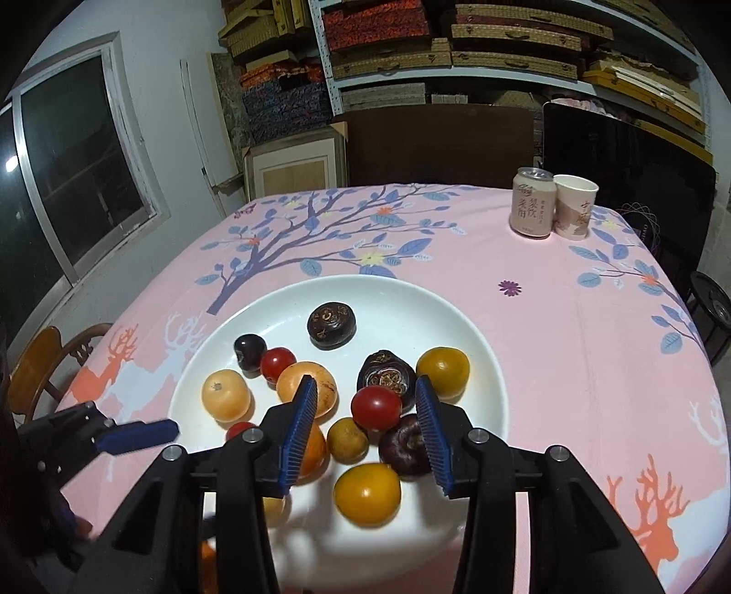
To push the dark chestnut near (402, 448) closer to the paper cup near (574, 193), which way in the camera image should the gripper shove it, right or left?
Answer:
right
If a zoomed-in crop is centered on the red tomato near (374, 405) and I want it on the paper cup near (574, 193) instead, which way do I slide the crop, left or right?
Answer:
right
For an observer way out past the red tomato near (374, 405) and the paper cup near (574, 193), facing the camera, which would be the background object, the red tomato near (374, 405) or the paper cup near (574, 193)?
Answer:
the red tomato
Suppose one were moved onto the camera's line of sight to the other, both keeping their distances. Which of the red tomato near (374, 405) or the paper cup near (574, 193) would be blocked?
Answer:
the paper cup
